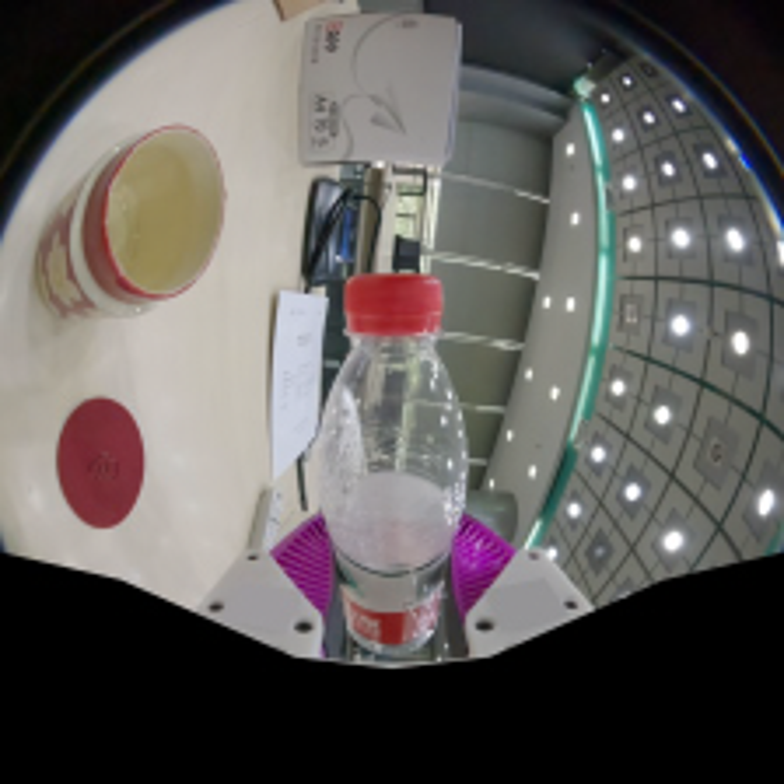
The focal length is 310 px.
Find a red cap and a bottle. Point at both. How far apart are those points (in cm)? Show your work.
Red cap: at (404, 302), depth ~ 8.5 cm
Bottle: at (393, 446), depth ~ 8.5 cm
Gap across the image ~ 4.1 cm
Depth gap = 8.5 - 8.5 = 0.0 cm
Distance = sqrt(gap across the image**2 + depth gap**2) = sqrt(4.1**2 + 0.0**2) = 4.1 cm
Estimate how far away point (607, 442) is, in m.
2.43
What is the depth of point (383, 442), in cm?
8.6
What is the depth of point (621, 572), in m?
1.65
